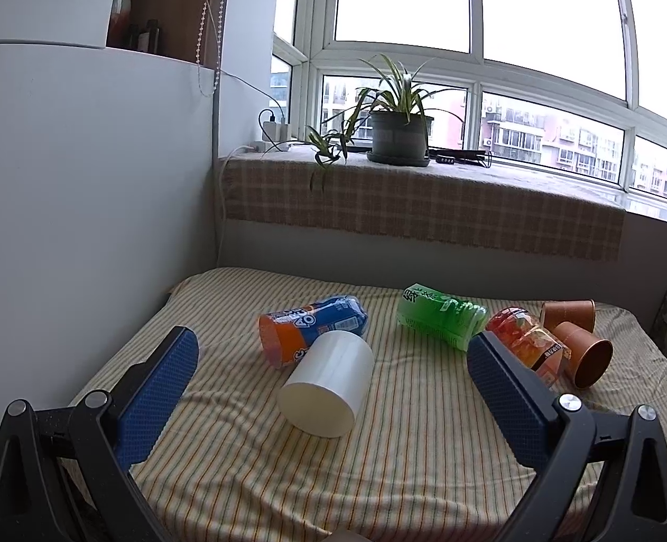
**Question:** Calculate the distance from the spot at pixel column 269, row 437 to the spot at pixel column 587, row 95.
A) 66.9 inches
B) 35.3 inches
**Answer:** A

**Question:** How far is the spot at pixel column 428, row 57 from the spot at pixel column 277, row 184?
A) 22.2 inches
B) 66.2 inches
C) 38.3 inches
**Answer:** C

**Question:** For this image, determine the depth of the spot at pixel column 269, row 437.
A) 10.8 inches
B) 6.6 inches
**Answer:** A

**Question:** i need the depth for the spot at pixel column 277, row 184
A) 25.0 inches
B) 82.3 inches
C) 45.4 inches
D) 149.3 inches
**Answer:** A

